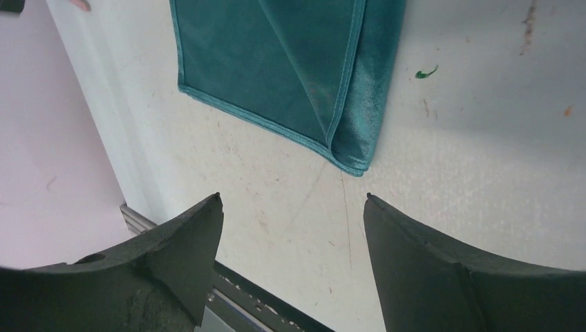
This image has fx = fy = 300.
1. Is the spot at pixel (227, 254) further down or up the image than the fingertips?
down
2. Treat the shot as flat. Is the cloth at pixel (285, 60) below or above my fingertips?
above
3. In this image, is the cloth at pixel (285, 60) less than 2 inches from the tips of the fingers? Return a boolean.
false
